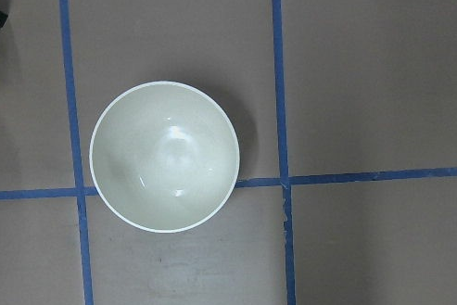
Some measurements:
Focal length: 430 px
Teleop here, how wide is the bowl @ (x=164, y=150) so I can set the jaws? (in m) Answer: 0.151 m
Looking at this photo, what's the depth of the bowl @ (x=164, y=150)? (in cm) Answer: 49.1 cm
